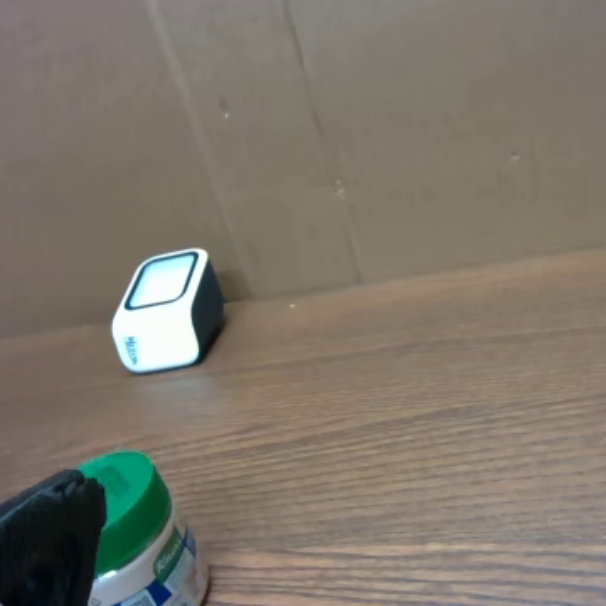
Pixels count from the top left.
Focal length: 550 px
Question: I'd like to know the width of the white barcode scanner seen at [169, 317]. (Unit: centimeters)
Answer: Just about 11.6 centimeters.

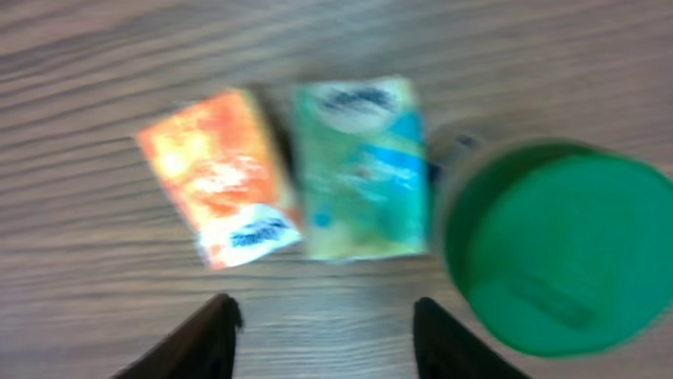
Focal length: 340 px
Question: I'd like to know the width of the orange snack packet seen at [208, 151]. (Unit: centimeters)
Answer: Just about 5.1 centimeters.

